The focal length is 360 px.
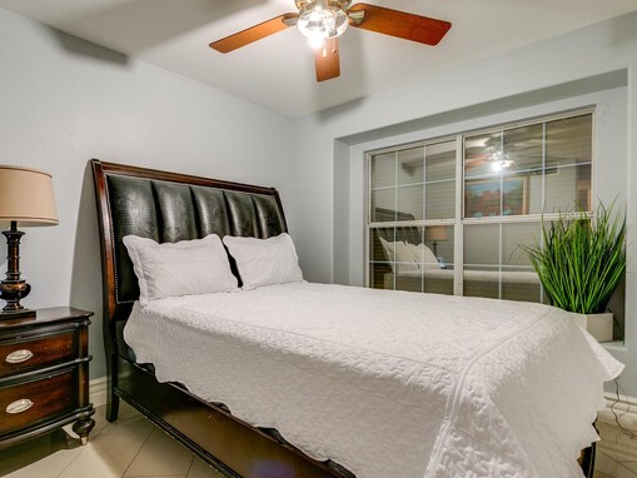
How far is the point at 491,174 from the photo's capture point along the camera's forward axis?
3178mm

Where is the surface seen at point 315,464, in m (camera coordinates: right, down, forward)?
(-0.01, 0.71, 1.11)

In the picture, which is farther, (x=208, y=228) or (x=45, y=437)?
(x=208, y=228)

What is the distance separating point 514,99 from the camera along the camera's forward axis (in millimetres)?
2817

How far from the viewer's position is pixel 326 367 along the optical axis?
1.11 m

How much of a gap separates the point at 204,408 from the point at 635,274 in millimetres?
2615

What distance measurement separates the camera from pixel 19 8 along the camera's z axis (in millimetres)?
1990

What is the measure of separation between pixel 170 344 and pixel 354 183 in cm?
270

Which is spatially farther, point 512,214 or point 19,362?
point 512,214

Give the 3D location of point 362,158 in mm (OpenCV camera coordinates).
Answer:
(451, -855, 3869)

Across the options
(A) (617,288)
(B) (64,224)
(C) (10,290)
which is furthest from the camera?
(A) (617,288)

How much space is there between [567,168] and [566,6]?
43.9 inches

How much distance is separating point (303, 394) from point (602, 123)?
113 inches

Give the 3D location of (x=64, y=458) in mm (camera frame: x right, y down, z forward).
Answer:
(-1314, 1135, 1711)

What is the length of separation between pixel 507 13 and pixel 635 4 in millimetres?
708

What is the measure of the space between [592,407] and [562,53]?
2246mm

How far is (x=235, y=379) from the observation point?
1.38 metres

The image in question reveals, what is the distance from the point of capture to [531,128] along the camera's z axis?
302 cm

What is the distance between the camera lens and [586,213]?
272 centimetres

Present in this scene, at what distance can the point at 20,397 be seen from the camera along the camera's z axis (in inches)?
62.9

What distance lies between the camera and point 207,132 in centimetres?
309

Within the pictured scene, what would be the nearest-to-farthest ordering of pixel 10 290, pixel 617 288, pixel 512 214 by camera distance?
1. pixel 10 290
2. pixel 617 288
3. pixel 512 214

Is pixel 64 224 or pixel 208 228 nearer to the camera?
pixel 64 224
